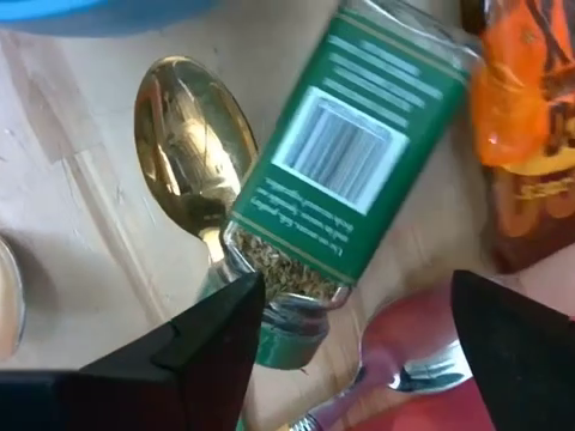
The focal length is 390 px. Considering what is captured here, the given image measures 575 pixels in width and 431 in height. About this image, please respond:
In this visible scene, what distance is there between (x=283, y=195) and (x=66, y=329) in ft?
0.39

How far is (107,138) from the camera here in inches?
5.96

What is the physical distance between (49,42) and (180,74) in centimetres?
6.6

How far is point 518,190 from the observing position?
0.418ft

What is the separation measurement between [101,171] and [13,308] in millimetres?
55

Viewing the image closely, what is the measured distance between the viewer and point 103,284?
0.521ft

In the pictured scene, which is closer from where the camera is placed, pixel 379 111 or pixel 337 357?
pixel 379 111

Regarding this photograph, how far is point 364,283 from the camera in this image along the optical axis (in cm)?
14.8

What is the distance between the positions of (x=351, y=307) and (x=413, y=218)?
1.66 inches

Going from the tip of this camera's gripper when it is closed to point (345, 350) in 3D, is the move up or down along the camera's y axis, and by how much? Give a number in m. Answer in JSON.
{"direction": "down", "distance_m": 0.034}

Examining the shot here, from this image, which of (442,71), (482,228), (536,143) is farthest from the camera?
(482,228)

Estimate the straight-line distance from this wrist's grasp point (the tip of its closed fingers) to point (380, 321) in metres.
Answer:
0.05

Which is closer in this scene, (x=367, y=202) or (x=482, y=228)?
(x=367, y=202)

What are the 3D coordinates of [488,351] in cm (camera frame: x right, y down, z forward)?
(4.5, 3.1, 8.3)

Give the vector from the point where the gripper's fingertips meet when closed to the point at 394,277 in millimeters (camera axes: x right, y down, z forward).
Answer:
(22, 4, 39)

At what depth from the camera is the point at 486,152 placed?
0.413 ft

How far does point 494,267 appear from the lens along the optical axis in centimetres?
14.2

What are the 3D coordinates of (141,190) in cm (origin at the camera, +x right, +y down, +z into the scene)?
(-5.5, -0.9, 15.3)

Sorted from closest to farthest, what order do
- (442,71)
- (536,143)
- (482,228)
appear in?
(442,71) → (536,143) → (482,228)

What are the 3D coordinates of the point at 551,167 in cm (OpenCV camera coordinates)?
(8.9, -1.6, 12.3)

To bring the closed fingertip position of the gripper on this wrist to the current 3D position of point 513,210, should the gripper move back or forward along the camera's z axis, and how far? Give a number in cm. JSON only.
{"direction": "forward", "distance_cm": 2.3}

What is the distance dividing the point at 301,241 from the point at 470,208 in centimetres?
7.5

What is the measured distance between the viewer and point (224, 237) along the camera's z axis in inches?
4.31

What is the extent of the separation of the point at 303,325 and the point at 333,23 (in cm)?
8.2

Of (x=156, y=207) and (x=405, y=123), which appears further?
(x=156, y=207)

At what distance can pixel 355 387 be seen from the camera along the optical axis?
0.503 feet

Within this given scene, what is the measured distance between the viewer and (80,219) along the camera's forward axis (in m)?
0.16
